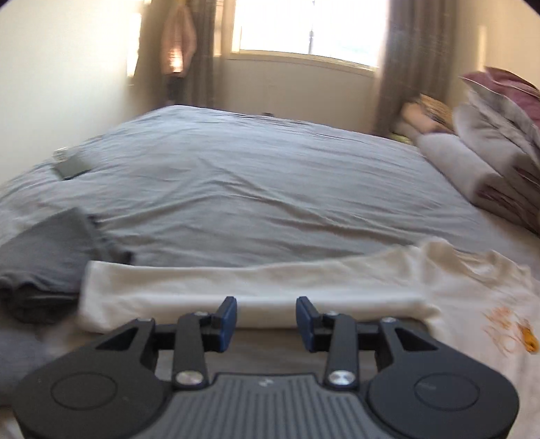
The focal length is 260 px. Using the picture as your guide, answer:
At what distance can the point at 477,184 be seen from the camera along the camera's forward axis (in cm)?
60.3

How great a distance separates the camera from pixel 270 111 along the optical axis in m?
2.311

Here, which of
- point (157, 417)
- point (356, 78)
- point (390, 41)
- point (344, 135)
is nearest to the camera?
point (157, 417)

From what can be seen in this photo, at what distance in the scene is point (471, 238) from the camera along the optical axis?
0.443 metres

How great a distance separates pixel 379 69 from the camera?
6.161 feet

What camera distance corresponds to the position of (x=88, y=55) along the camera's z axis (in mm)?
1137

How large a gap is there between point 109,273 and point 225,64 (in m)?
2.450

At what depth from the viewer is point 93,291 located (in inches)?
8.17

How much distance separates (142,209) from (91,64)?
165.5 centimetres

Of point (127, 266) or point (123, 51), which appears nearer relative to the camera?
point (127, 266)

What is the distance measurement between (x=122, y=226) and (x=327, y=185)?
42.1 centimetres

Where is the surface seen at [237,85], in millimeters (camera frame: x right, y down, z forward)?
(-303, -1272, 2222)

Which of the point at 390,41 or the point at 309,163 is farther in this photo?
the point at 390,41

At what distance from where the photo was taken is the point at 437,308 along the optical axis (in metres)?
0.242

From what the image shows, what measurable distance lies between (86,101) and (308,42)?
1967 millimetres

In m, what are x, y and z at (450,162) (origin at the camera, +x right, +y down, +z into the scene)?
(0.675, -0.230, 0.789)

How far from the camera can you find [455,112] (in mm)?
921

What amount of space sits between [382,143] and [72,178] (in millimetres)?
1258

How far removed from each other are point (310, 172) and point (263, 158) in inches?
5.24

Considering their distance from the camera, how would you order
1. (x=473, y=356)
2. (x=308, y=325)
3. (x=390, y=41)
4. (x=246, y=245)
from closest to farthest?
(x=308, y=325), (x=473, y=356), (x=246, y=245), (x=390, y=41)

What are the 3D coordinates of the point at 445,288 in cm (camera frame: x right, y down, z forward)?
(24.4, 9.0, 29.1)

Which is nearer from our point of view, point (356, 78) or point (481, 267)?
point (481, 267)

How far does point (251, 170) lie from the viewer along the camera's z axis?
23.07 inches
